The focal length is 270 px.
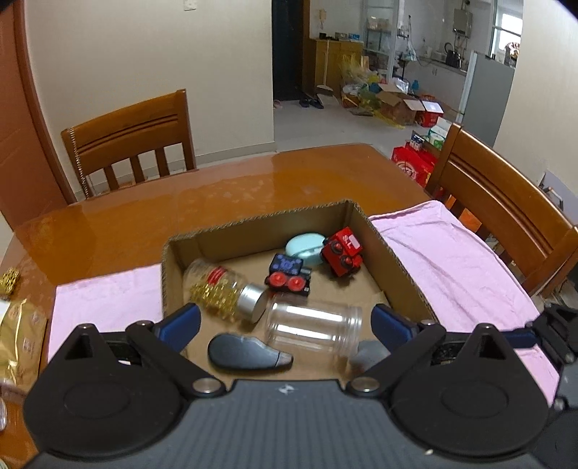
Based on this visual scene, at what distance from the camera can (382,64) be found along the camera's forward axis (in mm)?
3170

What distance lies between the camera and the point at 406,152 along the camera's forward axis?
1594 mm

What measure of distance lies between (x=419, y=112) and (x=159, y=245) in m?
3.346

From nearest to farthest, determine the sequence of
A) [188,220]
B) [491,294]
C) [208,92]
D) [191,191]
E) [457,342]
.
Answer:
1. [457,342]
2. [491,294]
3. [188,220]
4. [191,191]
5. [208,92]

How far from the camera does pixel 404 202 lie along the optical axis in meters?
0.474

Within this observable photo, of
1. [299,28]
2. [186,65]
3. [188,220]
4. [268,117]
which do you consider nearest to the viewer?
[188,220]

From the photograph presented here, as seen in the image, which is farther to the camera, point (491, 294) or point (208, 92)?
point (208, 92)

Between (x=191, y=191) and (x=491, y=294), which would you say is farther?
(x=191, y=191)

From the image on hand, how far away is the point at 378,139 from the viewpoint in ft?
8.027

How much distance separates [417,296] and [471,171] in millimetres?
419

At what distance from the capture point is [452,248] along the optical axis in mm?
387

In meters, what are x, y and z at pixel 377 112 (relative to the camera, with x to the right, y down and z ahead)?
(1.130, -1.612, 2.917)

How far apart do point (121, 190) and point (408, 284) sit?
1.869ft

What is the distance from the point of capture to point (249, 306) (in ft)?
0.871

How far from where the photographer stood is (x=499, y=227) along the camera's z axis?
0.433 m

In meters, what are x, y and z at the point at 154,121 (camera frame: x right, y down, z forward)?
(-0.373, -0.345, 0.639)

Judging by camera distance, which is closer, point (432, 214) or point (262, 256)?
point (262, 256)

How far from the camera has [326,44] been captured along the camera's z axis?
283.0 cm

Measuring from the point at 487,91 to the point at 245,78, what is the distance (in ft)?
6.088

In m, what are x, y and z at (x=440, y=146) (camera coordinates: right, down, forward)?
(1.041, -0.652, 1.513)

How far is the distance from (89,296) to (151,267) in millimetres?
114

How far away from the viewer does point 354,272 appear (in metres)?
0.345

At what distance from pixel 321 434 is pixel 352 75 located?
3.895 metres
